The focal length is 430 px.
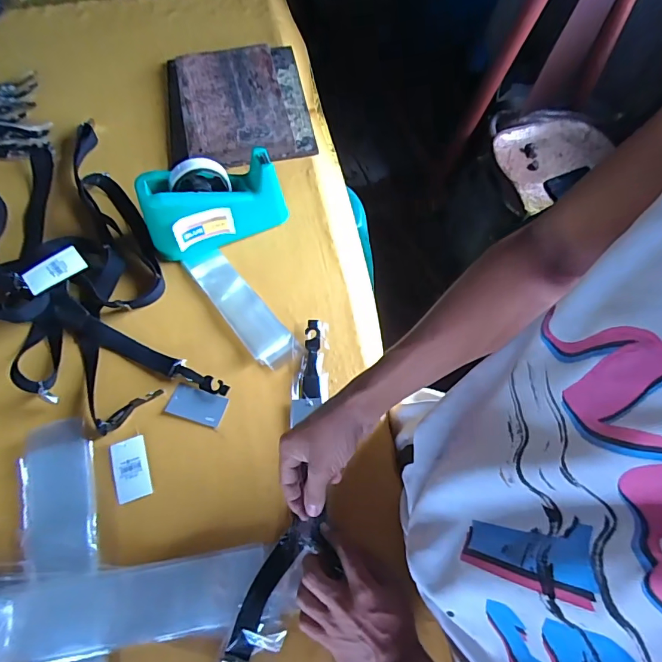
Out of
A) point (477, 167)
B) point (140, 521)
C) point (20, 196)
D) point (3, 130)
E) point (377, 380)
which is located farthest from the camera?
point (477, 167)

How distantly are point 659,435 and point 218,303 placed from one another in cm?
53.2

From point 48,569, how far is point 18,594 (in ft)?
0.107

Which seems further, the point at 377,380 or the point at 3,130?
the point at 3,130

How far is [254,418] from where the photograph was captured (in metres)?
0.549

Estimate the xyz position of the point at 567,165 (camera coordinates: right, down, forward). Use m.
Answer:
(0.629, -0.439, 1.145)

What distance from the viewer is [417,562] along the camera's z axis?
350mm

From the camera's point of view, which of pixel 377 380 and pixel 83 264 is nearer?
pixel 377 380

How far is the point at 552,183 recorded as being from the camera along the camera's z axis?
3.670ft

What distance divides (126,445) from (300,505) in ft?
0.776

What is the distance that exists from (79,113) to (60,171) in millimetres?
145

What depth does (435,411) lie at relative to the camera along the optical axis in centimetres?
41.3

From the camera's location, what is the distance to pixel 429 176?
164.4 centimetres

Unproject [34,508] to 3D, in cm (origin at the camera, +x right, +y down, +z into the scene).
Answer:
(-33.8, 20.2, 49.1)

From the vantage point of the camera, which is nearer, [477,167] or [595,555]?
[595,555]

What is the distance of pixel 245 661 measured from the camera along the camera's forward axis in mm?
430

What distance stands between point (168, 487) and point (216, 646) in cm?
17.1

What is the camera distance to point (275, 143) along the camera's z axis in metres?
0.717

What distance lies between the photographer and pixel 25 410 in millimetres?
548

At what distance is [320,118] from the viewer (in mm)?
830

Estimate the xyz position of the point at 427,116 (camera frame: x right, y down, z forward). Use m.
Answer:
(0.352, -0.785, 1.575)

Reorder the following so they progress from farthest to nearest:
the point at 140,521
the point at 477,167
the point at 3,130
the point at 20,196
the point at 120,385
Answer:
1. the point at 477,167
2. the point at 3,130
3. the point at 20,196
4. the point at 120,385
5. the point at 140,521

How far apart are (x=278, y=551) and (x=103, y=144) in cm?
72.2
